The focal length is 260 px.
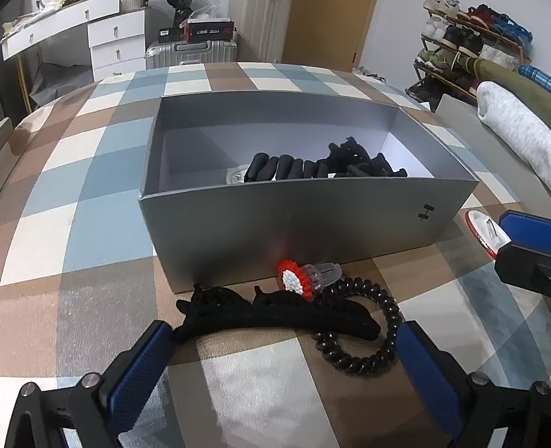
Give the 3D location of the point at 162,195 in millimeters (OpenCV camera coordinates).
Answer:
(-37, -10, 80)

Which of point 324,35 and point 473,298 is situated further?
point 324,35

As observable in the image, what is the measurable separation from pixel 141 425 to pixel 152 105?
31.7 cm

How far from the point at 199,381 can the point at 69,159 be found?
233 mm

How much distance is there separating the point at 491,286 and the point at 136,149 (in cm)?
32.4

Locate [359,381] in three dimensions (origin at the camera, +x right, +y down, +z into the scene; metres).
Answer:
(0.040, 0.074, 0.105)

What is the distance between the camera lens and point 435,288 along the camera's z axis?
14.8cm

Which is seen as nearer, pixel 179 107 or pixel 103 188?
pixel 179 107

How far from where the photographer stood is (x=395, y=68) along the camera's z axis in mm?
1672

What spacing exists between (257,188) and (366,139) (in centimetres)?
15.4

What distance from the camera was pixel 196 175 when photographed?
0.598ft

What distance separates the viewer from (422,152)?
173 millimetres

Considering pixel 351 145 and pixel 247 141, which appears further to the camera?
pixel 247 141

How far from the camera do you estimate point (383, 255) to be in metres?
0.16

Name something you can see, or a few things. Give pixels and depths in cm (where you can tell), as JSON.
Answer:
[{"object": "black spiral hair tie", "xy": [390, 340]}, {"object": "red-and-white beaded ring", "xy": [297, 279]}, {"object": "shoe rack", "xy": [469, 38]}, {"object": "grey open box", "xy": [302, 223], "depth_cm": 11.1}, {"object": "black fabric hair clip", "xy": [276, 321], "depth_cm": 10.9}]

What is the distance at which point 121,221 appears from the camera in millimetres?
151

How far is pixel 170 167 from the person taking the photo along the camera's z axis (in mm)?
173

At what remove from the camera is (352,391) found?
101mm
